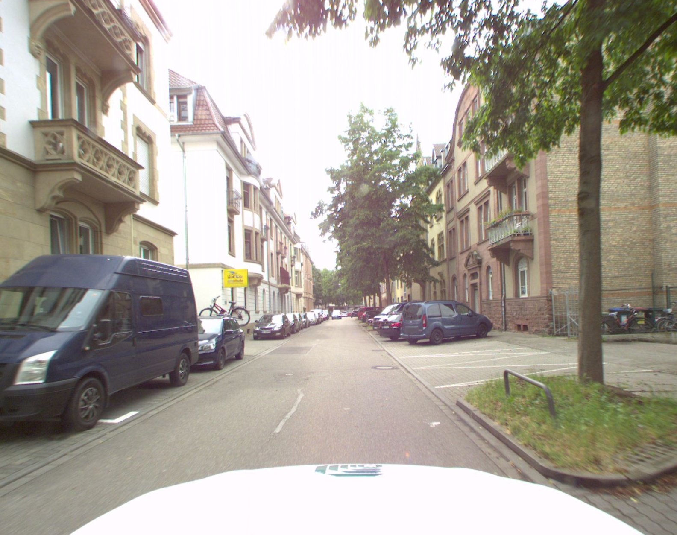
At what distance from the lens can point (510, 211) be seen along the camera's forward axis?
1829cm

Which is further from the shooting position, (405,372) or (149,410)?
(405,372)

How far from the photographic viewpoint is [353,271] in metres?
41.6

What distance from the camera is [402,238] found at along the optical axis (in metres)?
28.8

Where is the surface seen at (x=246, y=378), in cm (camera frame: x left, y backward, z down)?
(220, -974, 262)

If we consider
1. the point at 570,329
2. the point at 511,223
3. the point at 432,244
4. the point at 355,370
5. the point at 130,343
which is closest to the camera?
the point at 130,343

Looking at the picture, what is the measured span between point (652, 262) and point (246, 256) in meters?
23.7

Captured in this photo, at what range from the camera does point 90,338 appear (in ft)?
18.5

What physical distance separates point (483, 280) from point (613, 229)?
788cm

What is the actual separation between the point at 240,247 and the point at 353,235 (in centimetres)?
795

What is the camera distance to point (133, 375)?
6.69 metres

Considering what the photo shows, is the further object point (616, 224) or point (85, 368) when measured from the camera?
point (616, 224)

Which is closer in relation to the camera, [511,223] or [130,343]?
[130,343]

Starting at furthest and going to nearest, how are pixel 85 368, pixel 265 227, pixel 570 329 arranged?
pixel 265 227
pixel 570 329
pixel 85 368

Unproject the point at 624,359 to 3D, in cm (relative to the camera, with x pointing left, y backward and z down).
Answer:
(-691, -980, 221)

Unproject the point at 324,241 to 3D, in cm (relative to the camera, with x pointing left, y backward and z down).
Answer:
(117, -3409, -197)

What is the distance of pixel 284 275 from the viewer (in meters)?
44.9

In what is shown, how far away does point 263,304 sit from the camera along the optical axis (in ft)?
116

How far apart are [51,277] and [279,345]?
14.1m

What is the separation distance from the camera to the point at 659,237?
16759mm

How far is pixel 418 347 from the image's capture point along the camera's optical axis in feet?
54.9

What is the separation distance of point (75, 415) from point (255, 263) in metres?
24.3

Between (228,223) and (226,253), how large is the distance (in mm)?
2485
